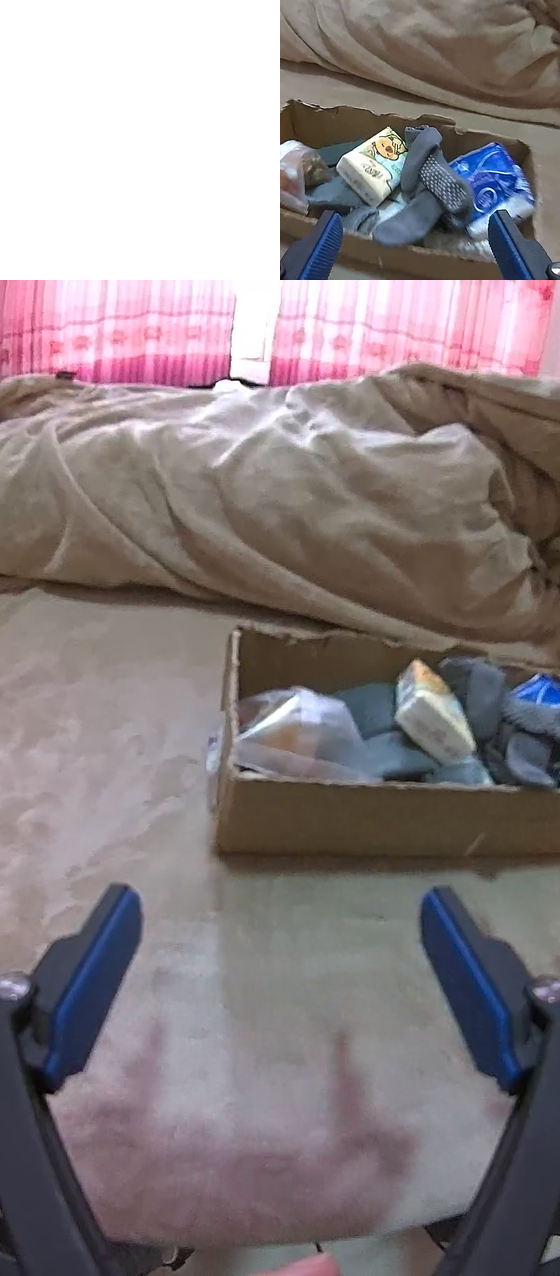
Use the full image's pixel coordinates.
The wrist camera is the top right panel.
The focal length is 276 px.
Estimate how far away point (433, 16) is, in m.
0.340
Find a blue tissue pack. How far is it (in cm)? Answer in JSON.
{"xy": [490, 182], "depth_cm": 21.0}
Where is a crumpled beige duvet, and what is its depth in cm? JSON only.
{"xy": [486, 18], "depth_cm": 31.3}
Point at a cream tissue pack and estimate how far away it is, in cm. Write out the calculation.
Pixel: (374, 168)
Edge pixels: (360, 144), (397, 187)
Size in pixels = sqrt((397 - 360)^2 + (187 - 144)^2) = 57 px
Physical size ≈ 4.7 cm
Depth = focal length * physical size / size in pixels = 276 * 4.7 / 57 = 22.8 cm
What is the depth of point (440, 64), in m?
0.360
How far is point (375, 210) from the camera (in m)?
0.200
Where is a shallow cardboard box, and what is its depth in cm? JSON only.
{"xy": [374, 255], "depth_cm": 19.5}
